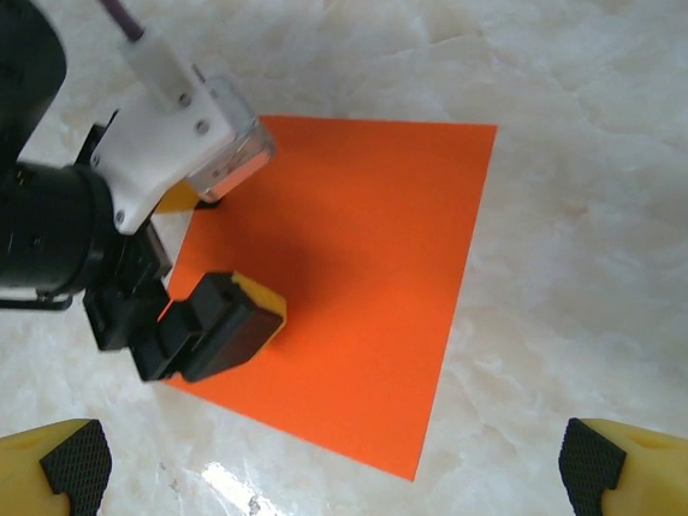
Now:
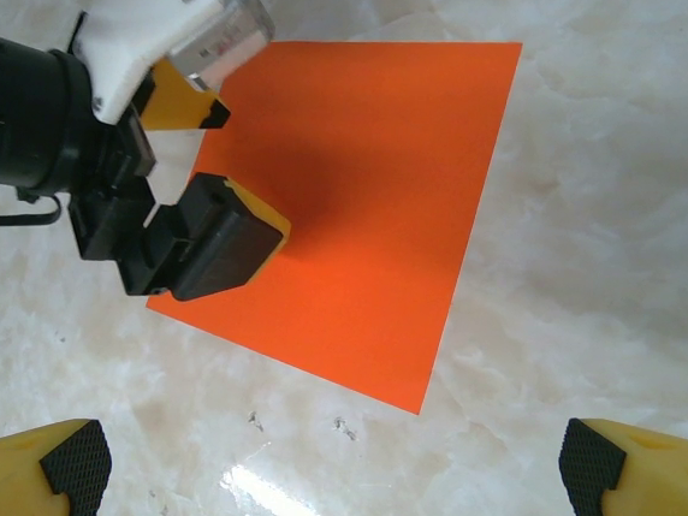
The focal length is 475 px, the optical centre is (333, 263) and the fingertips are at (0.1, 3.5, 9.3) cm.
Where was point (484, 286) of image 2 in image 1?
[506, 299]
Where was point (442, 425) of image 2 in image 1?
[456, 425]
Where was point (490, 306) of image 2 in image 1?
[512, 318]
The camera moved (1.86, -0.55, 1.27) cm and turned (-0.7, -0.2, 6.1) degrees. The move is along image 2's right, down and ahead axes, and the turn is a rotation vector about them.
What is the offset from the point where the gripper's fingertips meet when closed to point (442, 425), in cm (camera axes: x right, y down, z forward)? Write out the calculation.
Same point in image 1: (456, 425)
Lens distortion: small
Corrected for the turn = (456, 425) rotated by (0.7, 0.2, -6.1) degrees = (473, 405)
Parallax in x = 473 − 442 = 31 px
Pixels from centre = 473 − 333 = 140 px
Depth = (focal length × move right − pixels from centre × move ahead) / parallax = (475 × 1.86 − 140 × 1.27) / 31 = (883.5 − 177.8) / 31 = 705.7 / 31 = 22.8 cm
Right of the camera = (x − centre x) × depth / focal length = (442 − 333) × 22.8 / 475 = 5.2 cm
Down from the camera = (y − centre y) × depth / focal length = (425 − 263) × 22.8 / 475 = 7.8 cm
From the fingertips = (right, down, depth) − fingertips = (5.2, 7.8, 22.8) − (0.1, 3.5, 9.3) = (5.1, 4.3, 13.5) cm
Between the fingers? no
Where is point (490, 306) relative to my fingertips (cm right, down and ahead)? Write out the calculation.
Same point in image 1: (512, 318)
Lens distortion: small
Corrected for the turn = (512, 318) rotated by (0.7, 0.2, -6.1) degrees = (518, 293)
Parallax in x = 518 − 490 = 28 px
Pixels from centre = 518 − 333 = 185 px
Depth = (focal length × move right − pixels from centre × move ahead) / parallax = (475 × 1.86 − 185 × 1.27) / 28 = (883.5 − 234.95) / 28 = 648.55 / 28 = 23.2 cm
Right of the camera = (x − centre x) × depth / focal length = (490 − 333) × 23.2 / 475 = 7.7 cm
Down from the camera = (y − centre y) × depth / focal length = (306 − 263) × 23.2 / 475 = 2.1 cm
From the fingertips = (right, down, depth) − fingertips = (7.7, 2.1, 23.2) − (0.1, 3.5, 9.3) = (7.6, -1.4, 13.9) cm
Between the fingers? no
